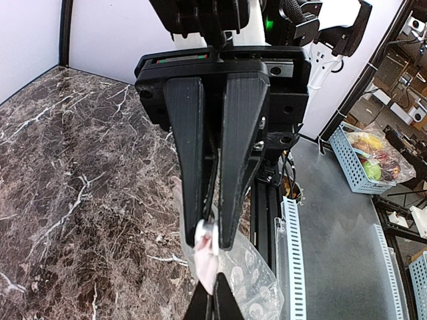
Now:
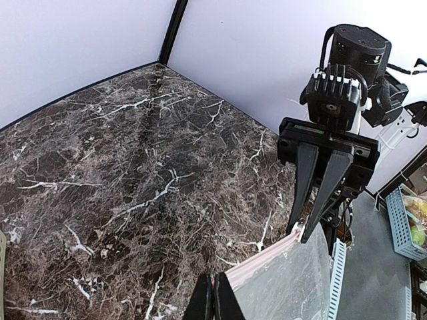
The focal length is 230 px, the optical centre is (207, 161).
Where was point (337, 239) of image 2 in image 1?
[284, 197]
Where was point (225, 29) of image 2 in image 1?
[116, 10]
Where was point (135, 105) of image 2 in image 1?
[36, 118]
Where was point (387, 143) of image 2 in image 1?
[310, 83]
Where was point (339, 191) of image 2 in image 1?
moved
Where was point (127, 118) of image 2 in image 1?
[30, 134]
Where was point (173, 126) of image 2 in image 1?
[77, 128]
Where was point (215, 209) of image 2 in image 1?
[134, 205]
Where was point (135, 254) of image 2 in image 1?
[63, 278]
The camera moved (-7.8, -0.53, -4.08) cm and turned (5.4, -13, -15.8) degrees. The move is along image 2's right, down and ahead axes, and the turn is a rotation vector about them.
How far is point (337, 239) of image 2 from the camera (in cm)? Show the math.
In image 1: (284, 197)
Lens distortion: too large to triangulate
Estimated depth ~ 51.0 cm
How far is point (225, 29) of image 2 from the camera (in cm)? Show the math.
In image 1: (116, 10)
Lens distortion: too large to triangulate
Estimated depth ~ 69.8 cm
